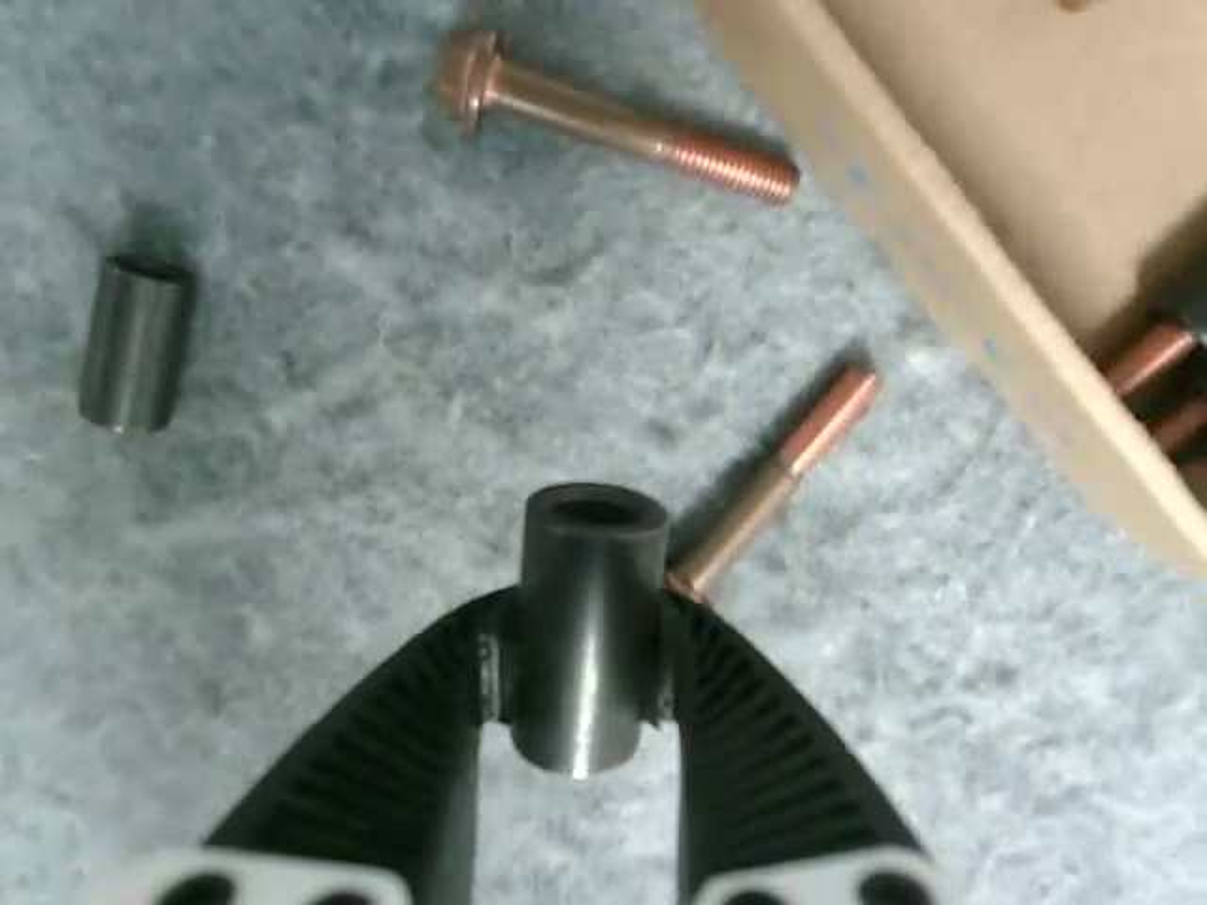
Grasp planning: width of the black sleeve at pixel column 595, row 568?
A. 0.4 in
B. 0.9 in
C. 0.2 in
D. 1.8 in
B. 0.9 in
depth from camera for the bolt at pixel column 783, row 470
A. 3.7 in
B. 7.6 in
B. 7.6 in
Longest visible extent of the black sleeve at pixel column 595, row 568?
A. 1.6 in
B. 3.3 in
A. 1.6 in
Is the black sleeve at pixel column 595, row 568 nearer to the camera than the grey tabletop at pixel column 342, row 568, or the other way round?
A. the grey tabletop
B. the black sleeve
B. the black sleeve
